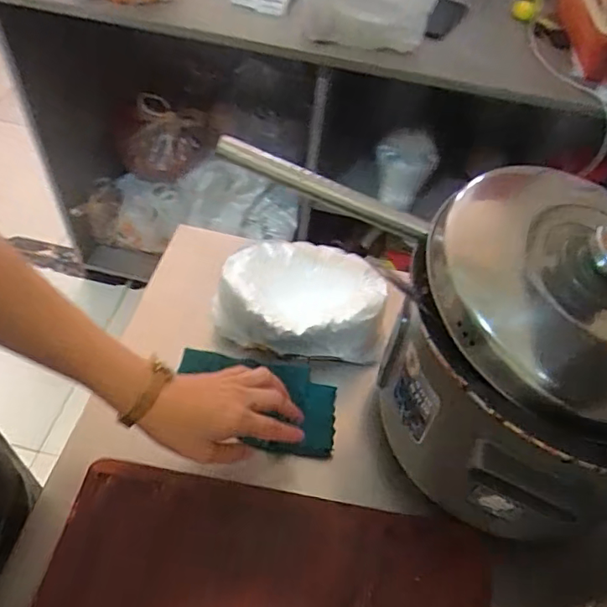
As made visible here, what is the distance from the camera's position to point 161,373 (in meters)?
0.44

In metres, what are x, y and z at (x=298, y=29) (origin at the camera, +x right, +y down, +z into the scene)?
(-0.010, -0.499, 0.977)

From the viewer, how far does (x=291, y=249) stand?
62.4 cm

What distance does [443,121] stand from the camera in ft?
3.97

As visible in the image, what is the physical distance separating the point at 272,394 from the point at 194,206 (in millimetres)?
1072

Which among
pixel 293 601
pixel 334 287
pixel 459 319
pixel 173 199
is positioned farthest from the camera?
pixel 173 199

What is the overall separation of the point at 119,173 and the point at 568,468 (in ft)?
4.80

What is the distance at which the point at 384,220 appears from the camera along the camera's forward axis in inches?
16.64

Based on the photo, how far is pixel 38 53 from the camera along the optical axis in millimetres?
1438

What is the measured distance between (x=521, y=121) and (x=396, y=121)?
0.27 meters

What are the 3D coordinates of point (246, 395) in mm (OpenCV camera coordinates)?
(-50, 81, 470)

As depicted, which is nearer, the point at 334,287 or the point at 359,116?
the point at 334,287

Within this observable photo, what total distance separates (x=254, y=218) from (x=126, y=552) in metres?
0.96

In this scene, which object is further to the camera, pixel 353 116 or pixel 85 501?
pixel 353 116

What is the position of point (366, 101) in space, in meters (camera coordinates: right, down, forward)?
(0.139, -0.444, 1.179)

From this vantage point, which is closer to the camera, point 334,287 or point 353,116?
point 334,287

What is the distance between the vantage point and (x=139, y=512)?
49.4cm

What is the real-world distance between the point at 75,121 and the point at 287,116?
63.5cm

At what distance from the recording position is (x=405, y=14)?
0.90m

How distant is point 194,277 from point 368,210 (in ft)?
1.39

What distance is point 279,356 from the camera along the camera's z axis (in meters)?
0.62

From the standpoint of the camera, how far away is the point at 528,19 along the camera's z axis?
3.388ft

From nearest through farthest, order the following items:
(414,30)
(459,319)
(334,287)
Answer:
(459,319)
(334,287)
(414,30)
